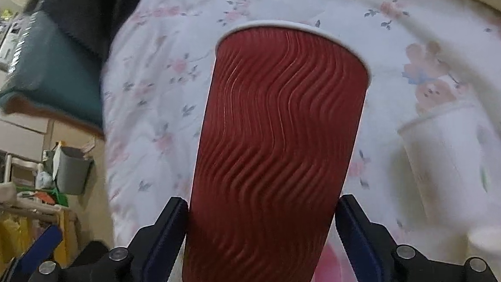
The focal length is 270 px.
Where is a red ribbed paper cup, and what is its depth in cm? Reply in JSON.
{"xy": [277, 172], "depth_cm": 9.7}
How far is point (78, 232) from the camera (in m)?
1.26
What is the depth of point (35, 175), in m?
1.66
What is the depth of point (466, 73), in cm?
18.9
